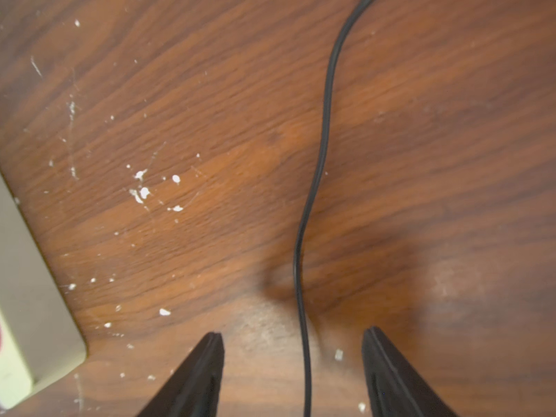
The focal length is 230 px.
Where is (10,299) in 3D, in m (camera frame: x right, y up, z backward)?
(-0.167, -0.053, -0.151)

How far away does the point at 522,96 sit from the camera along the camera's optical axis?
0.07m

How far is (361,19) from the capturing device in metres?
0.09

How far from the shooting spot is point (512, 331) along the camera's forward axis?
0.08 metres

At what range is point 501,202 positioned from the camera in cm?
7.8

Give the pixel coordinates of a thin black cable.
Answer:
(319,162)

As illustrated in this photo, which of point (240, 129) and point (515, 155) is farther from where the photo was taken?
point (240, 129)

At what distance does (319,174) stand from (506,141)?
0.06 m

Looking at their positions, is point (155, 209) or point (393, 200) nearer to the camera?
point (393, 200)

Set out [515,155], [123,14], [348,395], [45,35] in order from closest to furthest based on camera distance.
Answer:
[515,155]
[348,395]
[123,14]
[45,35]

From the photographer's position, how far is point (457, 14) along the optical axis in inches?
3.07

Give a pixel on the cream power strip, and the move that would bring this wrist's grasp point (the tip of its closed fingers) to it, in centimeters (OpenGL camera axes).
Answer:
(15,274), offset (-17.6, 1.1, -6.4)

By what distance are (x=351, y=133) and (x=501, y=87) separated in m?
0.05

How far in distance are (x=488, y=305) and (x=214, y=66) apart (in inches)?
5.74

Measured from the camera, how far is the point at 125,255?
0.480ft

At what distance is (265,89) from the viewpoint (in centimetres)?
10.5

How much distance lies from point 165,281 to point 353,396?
0.11 meters

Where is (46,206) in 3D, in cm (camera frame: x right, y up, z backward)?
(-16.1, 0.1, -16.8)

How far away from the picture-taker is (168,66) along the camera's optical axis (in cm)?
12.1
